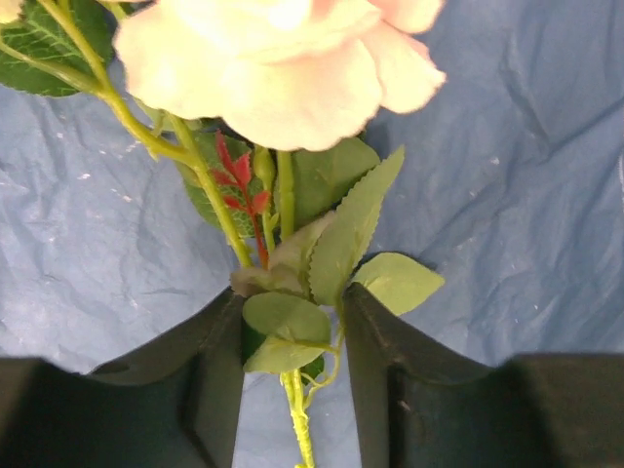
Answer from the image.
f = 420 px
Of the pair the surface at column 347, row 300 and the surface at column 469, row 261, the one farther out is the surface at column 469, row 261.
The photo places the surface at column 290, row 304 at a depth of 12 centimetres.
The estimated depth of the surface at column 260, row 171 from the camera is 12 centimetres.
